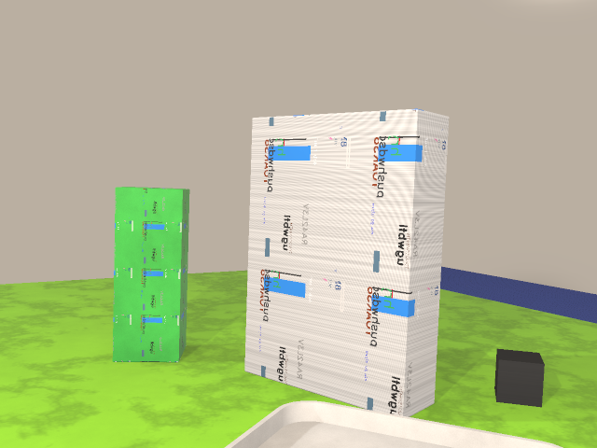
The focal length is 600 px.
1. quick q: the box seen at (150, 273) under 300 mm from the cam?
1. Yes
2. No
2
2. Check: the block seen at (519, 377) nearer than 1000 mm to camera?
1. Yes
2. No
1
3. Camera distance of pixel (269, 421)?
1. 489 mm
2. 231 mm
1
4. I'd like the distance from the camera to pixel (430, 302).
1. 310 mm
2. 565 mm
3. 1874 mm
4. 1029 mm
2
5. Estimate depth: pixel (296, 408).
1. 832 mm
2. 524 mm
2
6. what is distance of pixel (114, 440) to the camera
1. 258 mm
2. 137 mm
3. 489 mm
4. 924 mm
3
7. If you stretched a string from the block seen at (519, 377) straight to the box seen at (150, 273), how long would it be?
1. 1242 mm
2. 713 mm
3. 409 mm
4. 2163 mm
3
